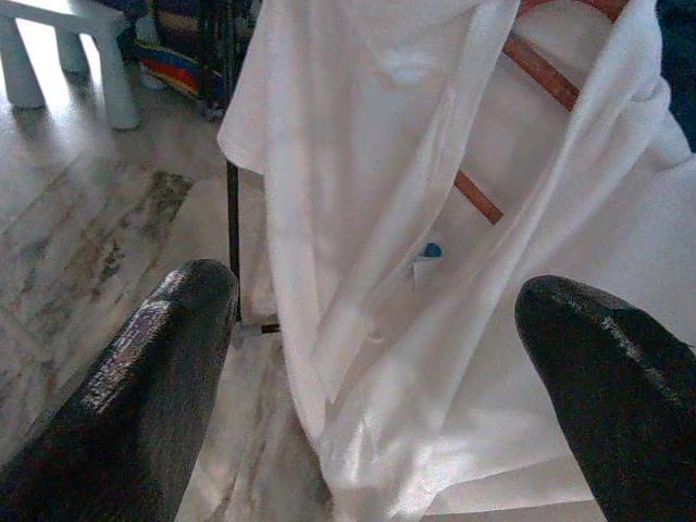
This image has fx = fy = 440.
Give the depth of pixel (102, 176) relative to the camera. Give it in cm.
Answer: 110.3cm
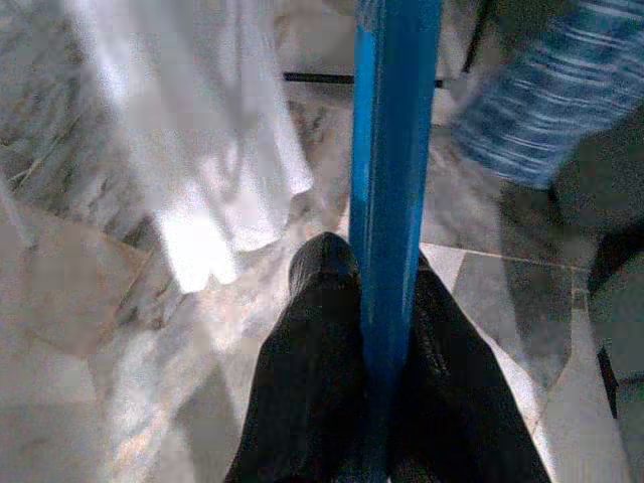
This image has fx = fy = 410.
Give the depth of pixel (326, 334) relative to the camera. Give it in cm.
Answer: 6.0cm
